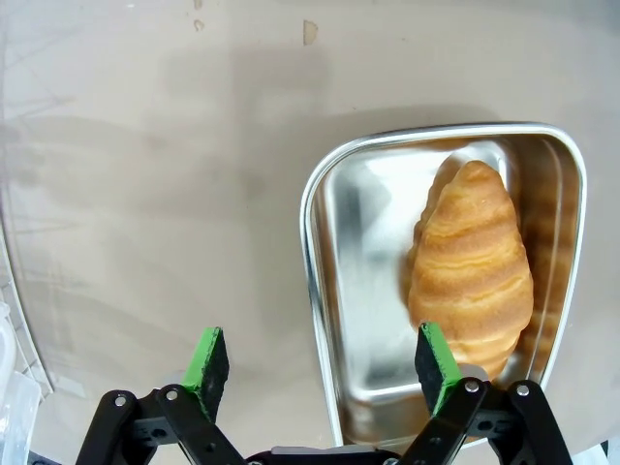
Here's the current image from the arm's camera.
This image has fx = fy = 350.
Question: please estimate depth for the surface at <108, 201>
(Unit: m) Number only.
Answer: 0.175

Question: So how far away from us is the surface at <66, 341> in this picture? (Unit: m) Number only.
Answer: 0.209

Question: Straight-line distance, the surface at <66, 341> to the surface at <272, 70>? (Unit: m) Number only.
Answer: 0.234

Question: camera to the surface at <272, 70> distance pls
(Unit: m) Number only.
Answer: 0.155

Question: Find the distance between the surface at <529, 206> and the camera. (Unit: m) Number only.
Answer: 0.165

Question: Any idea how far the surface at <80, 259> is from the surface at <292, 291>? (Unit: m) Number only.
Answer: 0.134

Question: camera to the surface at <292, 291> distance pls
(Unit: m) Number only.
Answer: 0.193

